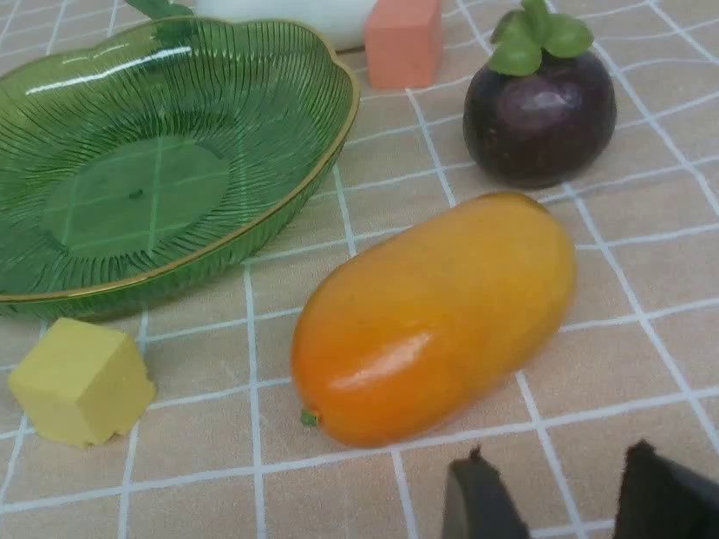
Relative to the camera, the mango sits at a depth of 24.2 centimeters.
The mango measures 6.4 centimeters across.
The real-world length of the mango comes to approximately 10.8 centimeters.
